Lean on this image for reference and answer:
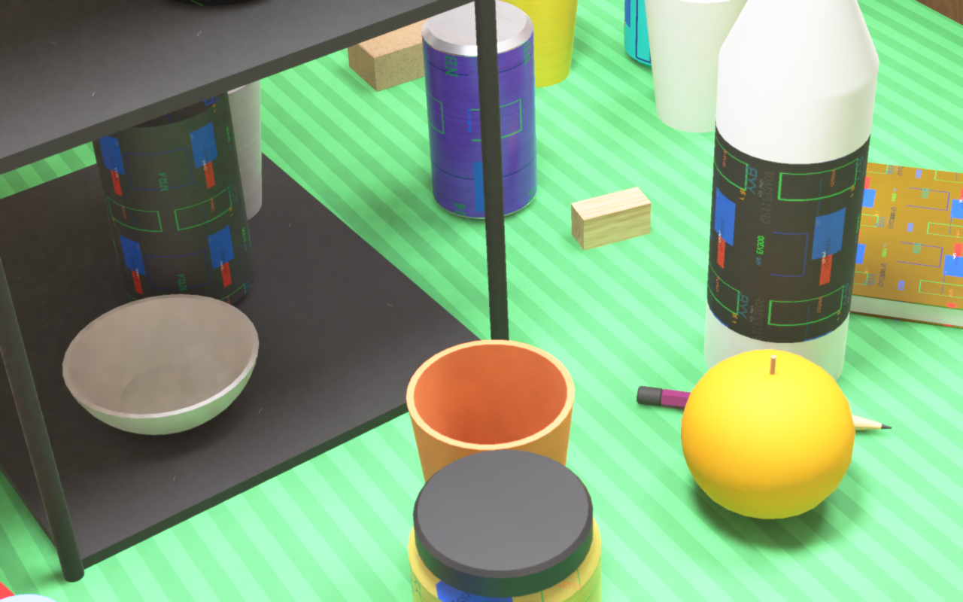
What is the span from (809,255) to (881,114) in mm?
317

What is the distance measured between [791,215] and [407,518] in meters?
0.241

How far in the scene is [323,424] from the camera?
2.880ft

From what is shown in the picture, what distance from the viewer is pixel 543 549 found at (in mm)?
641

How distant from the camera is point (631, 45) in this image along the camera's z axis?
1170mm

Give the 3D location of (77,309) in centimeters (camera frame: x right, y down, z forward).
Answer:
(-23.4, 0.5, 96.6)

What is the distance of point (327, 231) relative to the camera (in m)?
1.018

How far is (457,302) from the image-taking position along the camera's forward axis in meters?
0.968

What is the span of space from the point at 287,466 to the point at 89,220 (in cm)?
26.6

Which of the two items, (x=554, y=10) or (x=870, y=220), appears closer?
(x=870, y=220)

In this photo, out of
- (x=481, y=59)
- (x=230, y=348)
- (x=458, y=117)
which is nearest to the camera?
(x=481, y=59)

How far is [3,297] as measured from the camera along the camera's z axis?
2.301 feet

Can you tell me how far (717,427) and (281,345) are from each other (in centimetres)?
27.0

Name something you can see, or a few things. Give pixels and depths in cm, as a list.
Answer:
- jar (178, 205): 89.9 cm
- can (463, 111): 98.3 cm

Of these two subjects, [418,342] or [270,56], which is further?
[418,342]

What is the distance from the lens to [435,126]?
1.004m

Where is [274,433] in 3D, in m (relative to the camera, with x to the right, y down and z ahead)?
(-0.108, 0.069, 0.874)

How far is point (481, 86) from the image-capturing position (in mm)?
808
